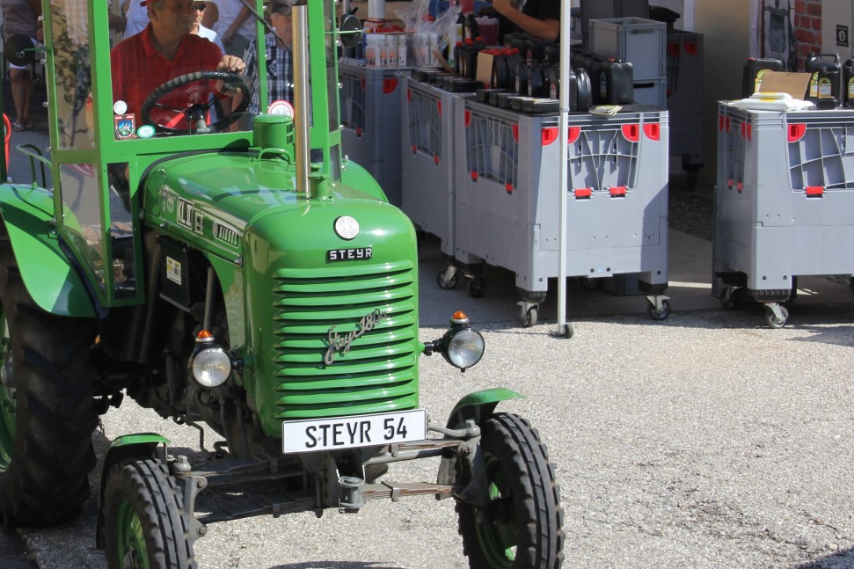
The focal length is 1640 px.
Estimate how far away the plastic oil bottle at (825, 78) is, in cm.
913.3
